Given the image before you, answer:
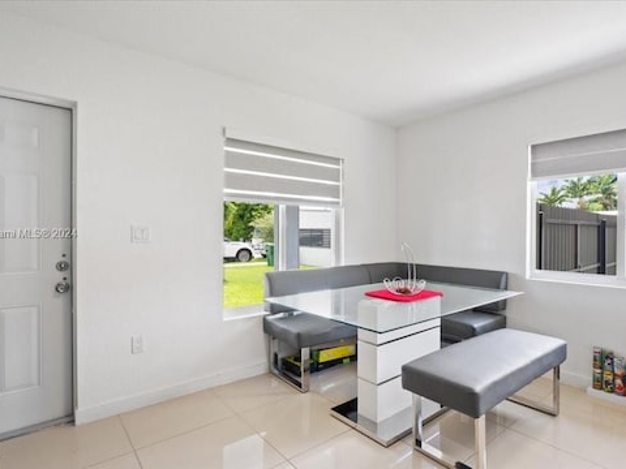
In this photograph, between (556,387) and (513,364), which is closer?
(513,364)

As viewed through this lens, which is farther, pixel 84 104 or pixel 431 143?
pixel 431 143

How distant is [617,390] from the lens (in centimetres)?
261

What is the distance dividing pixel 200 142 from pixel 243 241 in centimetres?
101

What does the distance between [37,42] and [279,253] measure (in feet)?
7.70

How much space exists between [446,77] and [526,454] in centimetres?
272

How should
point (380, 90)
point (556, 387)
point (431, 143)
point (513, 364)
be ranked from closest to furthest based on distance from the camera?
point (513, 364), point (556, 387), point (380, 90), point (431, 143)

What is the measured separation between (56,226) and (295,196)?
6.18 feet

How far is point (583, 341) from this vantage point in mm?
2879

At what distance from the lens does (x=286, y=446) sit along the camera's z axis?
2157 mm

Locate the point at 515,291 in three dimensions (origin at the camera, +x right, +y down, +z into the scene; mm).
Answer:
(1880, 525, 3295)

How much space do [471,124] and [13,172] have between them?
12.4ft

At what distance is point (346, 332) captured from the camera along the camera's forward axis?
303 cm

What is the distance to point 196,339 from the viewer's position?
2.93 m

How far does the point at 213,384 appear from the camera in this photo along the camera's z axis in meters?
2.97

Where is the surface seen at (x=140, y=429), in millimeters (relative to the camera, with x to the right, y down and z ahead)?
(-1098, 1245, 2379)

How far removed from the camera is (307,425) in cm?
237

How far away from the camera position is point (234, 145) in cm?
314

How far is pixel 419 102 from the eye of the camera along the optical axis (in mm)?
3558

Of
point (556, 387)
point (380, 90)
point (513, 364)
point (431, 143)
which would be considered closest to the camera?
point (513, 364)

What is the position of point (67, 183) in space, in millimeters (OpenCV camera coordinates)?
(-1649, -347, 2531)

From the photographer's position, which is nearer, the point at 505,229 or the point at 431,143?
the point at 505,229

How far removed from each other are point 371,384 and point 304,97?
259 centimetres
